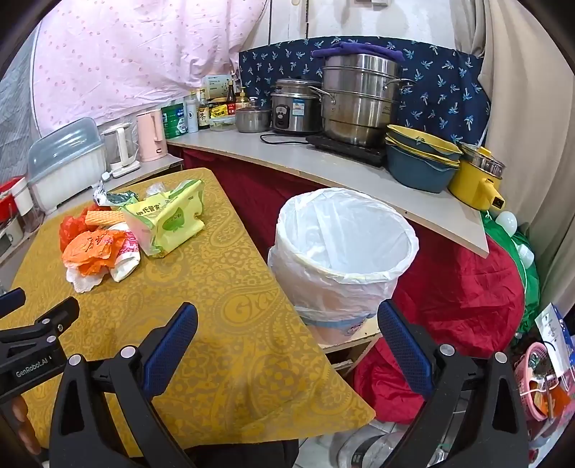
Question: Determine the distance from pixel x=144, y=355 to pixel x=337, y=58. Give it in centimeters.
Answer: 76.5

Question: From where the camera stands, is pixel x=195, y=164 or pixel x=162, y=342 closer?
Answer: pixel x=162, y=342

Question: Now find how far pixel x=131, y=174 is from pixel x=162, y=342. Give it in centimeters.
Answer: 96.2

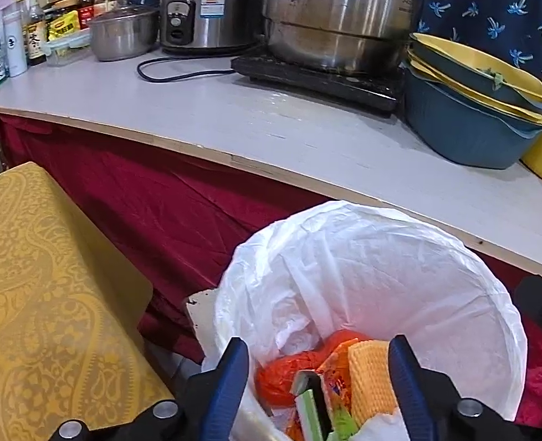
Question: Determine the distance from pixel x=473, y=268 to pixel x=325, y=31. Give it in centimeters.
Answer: 38.5

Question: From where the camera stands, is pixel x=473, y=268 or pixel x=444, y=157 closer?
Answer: pixel x=473, y=268

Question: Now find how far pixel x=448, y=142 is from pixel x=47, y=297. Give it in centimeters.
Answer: 48.7

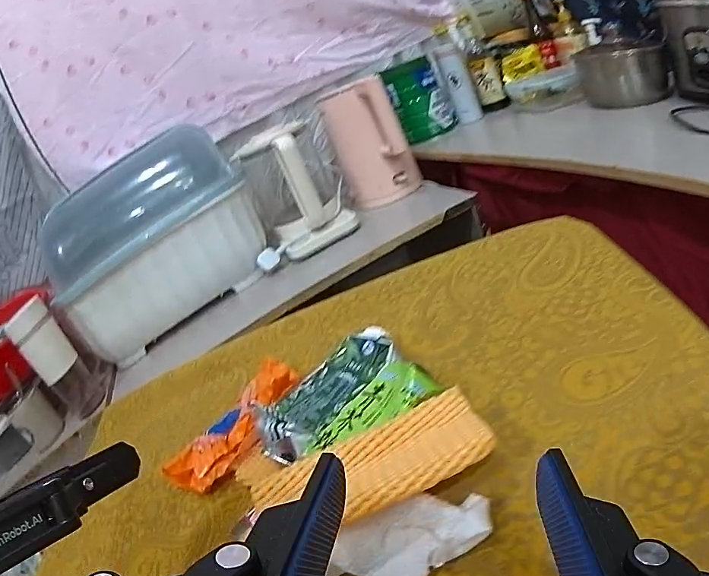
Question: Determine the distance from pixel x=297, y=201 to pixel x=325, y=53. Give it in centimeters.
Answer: 40.1

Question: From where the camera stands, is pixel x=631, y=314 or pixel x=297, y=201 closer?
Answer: pixel x=631, y=314

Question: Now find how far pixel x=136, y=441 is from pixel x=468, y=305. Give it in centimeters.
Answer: 40.4

